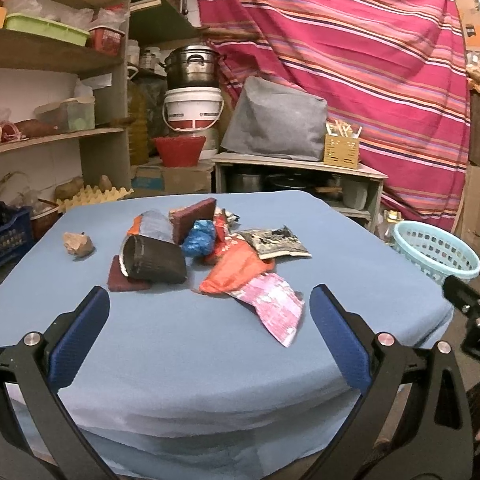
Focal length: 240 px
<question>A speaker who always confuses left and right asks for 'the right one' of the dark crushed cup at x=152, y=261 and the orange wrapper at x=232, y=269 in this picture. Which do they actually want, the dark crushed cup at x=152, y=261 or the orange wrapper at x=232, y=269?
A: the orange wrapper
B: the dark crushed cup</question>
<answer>B</answer>
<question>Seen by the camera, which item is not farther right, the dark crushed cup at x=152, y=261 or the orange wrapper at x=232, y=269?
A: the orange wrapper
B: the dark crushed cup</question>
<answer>B</answer>
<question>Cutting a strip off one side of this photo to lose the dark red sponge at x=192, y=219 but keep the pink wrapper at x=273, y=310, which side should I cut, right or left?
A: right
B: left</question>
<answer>B</answer>
